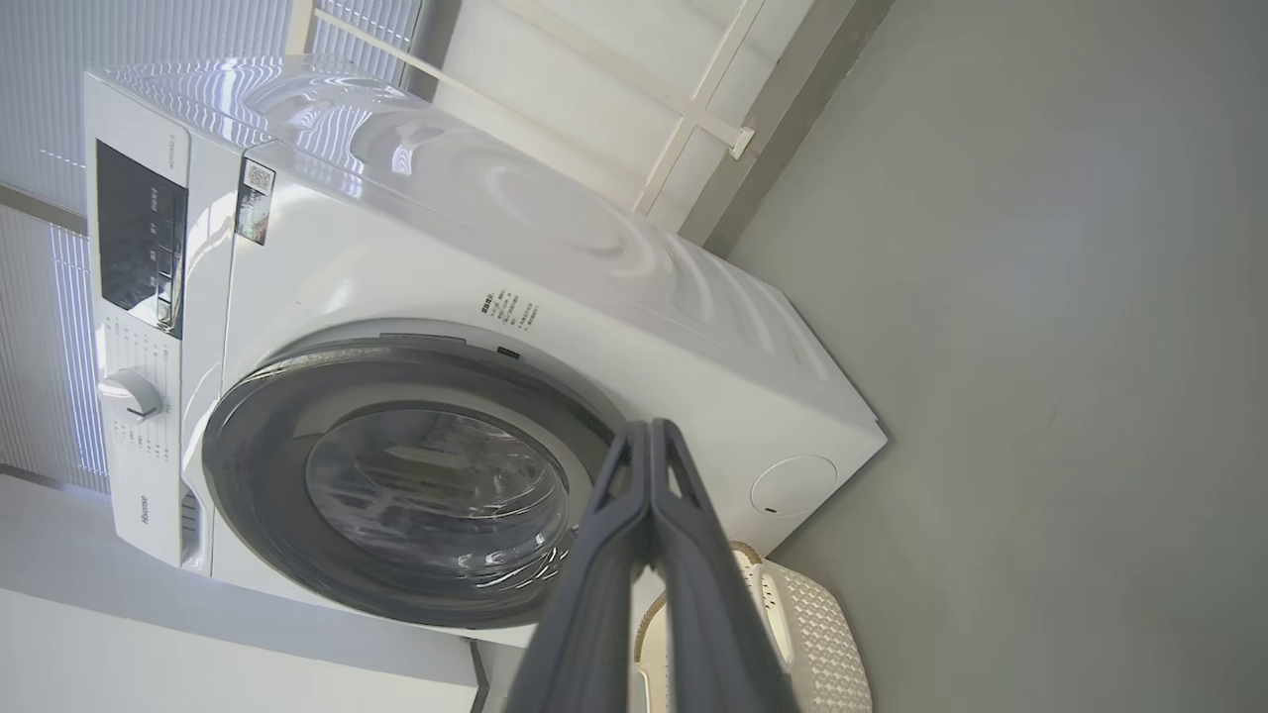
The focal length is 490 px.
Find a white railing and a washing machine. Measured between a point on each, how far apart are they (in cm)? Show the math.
White railing: at (688, 105), depth ≈ 87.3 cm
Washing machine: at (393, 320), depth ≈ 39.7 cm
Gap in the image plane ≈ 51.2 cm
Depth gap = 87.3 − 39.7 = 47.6 cm
Distance = √(gap in the image plane² + depth gap²) = √(51.2² + 47.6²) = 69.9 cm
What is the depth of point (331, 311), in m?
0.392
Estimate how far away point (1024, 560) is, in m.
0.381
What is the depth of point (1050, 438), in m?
0.396
